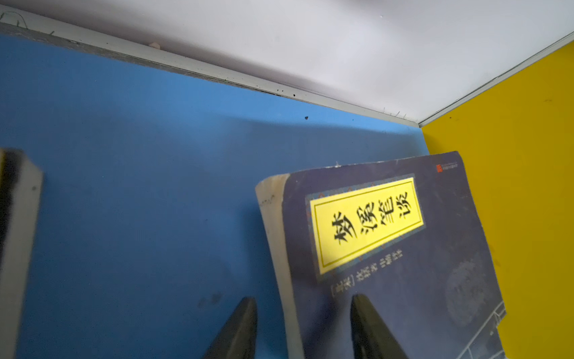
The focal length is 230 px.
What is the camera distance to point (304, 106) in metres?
0.163

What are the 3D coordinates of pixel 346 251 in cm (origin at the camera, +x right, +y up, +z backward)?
(2.6, -2.9, -9.7)

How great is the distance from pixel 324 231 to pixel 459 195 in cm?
13.8

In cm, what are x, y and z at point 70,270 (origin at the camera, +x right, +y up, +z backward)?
(-7.7, -3.1, -8.5)

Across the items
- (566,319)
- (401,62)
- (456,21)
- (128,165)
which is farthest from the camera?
(401,62)

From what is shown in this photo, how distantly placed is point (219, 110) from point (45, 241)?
87mm

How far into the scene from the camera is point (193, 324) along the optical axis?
0.096 m

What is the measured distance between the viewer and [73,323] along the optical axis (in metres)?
0.081

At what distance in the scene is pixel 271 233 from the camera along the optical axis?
0.285 feet

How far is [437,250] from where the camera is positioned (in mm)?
137

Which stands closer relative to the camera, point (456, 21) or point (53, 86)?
point (53, 86)

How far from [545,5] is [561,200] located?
336 millimetres

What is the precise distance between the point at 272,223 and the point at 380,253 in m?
0.058

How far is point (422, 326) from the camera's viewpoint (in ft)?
0.374

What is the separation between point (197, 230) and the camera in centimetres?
10.7

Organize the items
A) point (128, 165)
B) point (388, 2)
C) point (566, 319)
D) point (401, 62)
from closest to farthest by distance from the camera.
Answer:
point (128, 165) < point (566, 319) < point (388, 2) < point (401, 62)

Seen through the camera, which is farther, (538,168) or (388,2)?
(388,2)

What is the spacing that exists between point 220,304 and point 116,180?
6.7 centimetres

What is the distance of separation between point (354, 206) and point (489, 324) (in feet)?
0.487

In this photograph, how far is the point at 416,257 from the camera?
0.124 meters

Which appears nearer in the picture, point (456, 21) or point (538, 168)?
point (538, 168)

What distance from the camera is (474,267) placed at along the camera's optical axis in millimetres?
156

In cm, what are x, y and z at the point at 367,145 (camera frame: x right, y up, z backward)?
(6.7, 2.6, -18.4)
